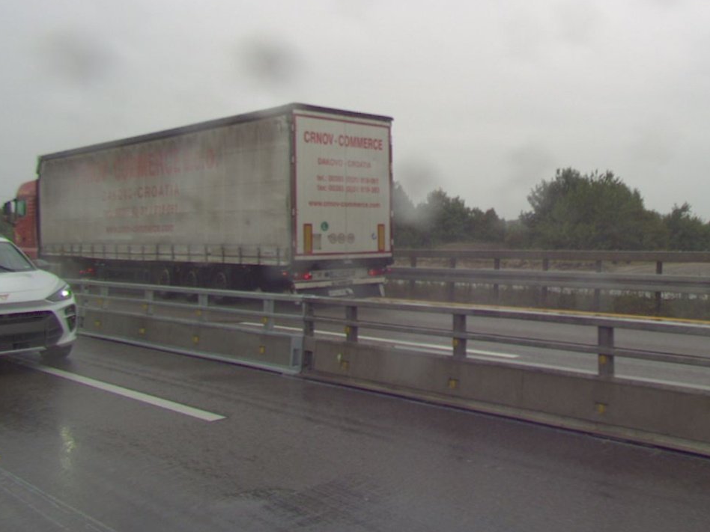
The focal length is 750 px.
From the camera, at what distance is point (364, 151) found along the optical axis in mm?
13520

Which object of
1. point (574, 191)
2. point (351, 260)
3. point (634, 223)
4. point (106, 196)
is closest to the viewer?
point (351, 260)

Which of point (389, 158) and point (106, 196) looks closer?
point (389, 158)

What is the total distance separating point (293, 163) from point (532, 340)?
255 inches

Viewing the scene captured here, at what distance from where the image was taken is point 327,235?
13.9 metres

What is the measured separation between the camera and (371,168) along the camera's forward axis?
45.4 ft

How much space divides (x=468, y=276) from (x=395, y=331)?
468cm

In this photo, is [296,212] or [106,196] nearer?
[296,212]

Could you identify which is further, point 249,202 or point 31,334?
point 249,202

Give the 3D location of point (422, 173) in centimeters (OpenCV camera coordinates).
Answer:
(134, -176, 1463)

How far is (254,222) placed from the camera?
15.8 metres

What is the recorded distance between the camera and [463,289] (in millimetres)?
17161

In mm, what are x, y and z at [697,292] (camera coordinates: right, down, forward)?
(5828, 467, 12057)

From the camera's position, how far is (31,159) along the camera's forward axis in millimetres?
3287

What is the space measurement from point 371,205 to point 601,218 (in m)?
52.2

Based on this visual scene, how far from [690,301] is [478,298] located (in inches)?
205

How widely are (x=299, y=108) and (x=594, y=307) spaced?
272 inches

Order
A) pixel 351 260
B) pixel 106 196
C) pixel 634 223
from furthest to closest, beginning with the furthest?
pixel 634 223
pixel 106 196
pixel 351 260

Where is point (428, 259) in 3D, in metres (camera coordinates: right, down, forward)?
(1.47, -0.12, 14.81)

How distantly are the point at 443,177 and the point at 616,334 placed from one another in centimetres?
559

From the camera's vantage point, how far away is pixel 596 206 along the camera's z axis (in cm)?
6295

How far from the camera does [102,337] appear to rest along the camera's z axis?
12.1m

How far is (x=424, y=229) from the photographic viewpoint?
1476 cm
